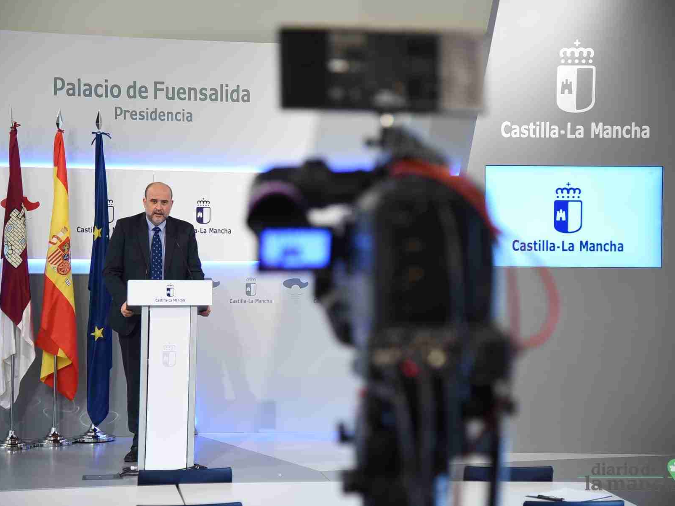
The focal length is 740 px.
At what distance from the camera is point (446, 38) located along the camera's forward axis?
45.9 inches

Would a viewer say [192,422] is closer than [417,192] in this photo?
No

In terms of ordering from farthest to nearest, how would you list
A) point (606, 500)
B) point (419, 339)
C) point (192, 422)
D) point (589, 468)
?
point (589, 468), point (192, 422), point (606, 500), point (419, 339)

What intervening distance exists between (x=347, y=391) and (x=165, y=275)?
2.08 metres

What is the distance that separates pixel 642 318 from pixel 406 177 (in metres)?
5.31

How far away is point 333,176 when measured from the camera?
1222mm

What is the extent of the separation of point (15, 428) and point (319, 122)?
3.41 metres

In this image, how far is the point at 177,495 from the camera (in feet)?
8.31

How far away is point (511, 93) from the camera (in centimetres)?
579

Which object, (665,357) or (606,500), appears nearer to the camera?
(606,500)

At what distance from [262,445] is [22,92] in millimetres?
3306

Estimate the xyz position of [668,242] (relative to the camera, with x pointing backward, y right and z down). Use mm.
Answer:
(-5797, 2581, -84)

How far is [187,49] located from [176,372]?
9.75ft

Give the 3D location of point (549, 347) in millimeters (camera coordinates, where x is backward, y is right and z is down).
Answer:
(-5881, 1676, 752)

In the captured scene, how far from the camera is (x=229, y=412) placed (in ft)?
19.9

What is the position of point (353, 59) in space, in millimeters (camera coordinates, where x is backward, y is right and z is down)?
(-1142, 25, -298)

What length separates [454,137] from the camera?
5.89 meters

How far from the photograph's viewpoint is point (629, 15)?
5.79 m

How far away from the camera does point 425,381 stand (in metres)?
1.02

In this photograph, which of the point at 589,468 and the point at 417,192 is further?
the point at 589,468

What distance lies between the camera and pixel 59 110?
5.77 metres

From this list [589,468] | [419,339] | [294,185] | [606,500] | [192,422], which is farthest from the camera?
[589,468]

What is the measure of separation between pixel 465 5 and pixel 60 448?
4.78 meters
